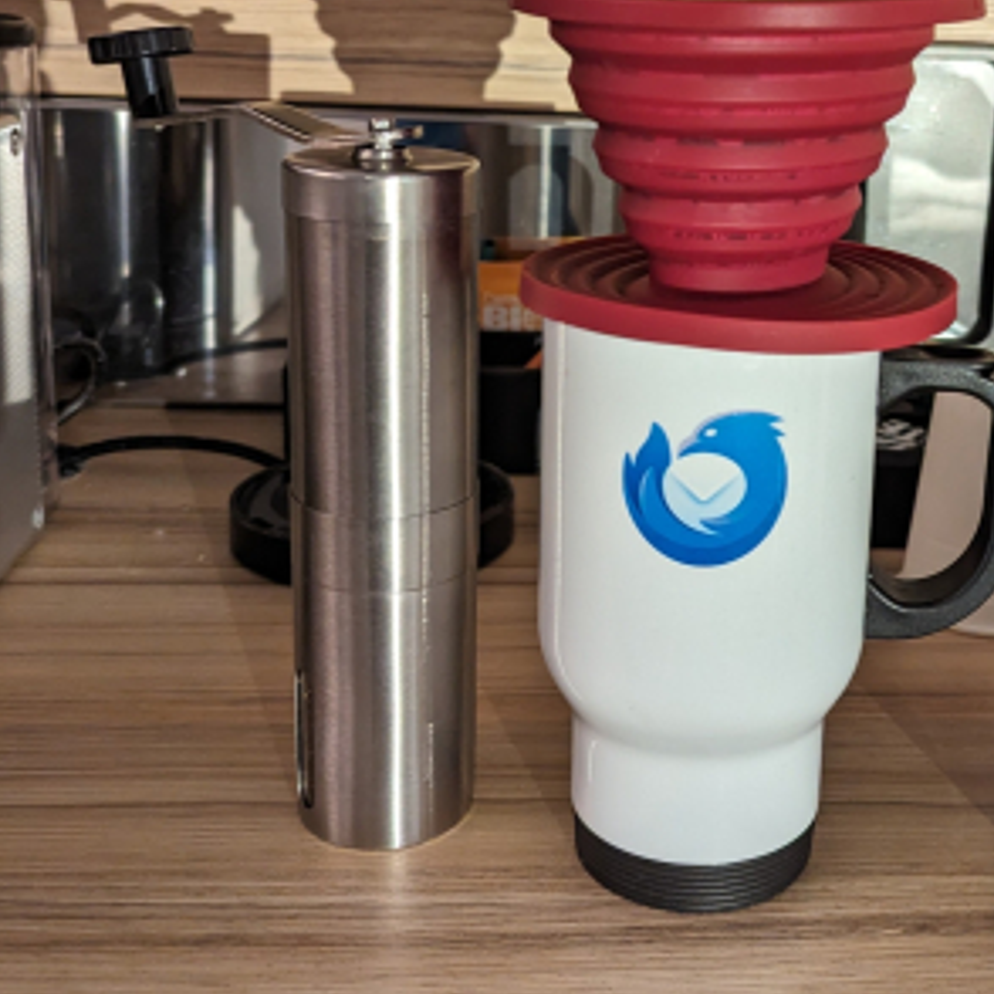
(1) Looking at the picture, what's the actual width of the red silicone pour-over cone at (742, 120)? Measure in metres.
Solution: It measures about 0.104 m.
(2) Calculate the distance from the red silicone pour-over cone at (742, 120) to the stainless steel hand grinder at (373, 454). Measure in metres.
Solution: Estimated: 0.146 m.
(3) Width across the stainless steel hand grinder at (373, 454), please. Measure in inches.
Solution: The stainless steel hand grinder at (373, 454): about 2.0 in.
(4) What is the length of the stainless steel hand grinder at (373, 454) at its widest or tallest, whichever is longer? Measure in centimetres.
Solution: Best guess, 20.4 cm.
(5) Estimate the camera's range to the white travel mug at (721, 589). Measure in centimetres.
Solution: 54.3 cm from the camera.
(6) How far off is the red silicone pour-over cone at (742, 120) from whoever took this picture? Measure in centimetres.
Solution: Depth: 51.9 cm.
